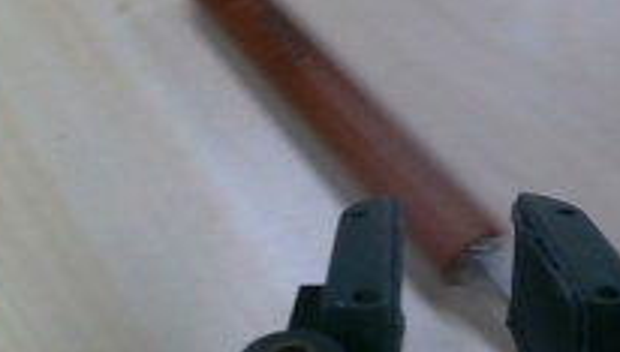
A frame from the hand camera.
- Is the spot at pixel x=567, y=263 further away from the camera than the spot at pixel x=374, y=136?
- No.
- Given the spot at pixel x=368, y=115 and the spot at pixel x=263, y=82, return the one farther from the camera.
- The spot at pixel x=263, y=82.
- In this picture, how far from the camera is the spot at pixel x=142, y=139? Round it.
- Approx. 0.18 metres.
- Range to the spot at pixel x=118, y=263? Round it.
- Approx. 0.16 metres.
